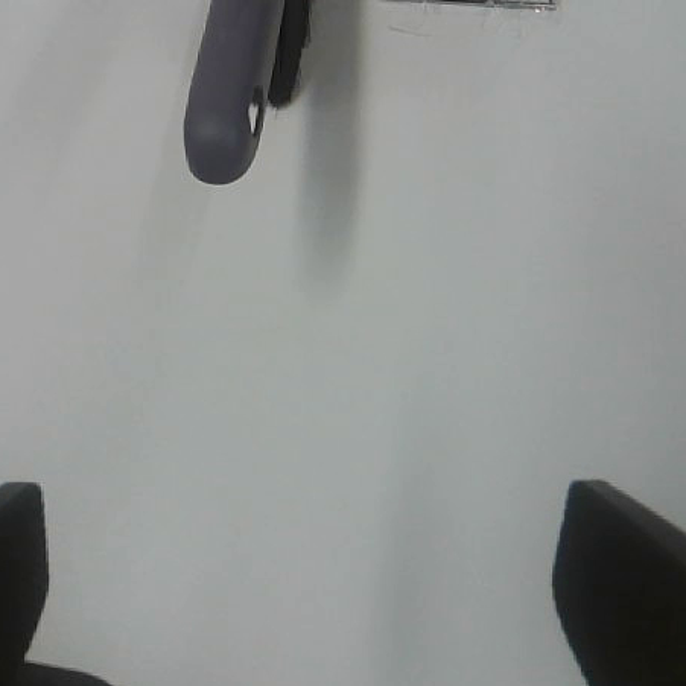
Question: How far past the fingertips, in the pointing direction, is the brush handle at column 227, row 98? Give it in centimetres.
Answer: 19.6 cm

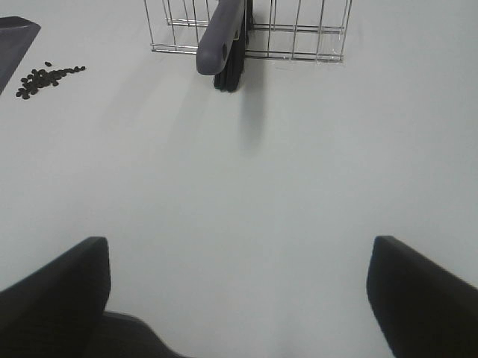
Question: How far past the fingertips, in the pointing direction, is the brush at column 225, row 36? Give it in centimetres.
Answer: 29.6 cm

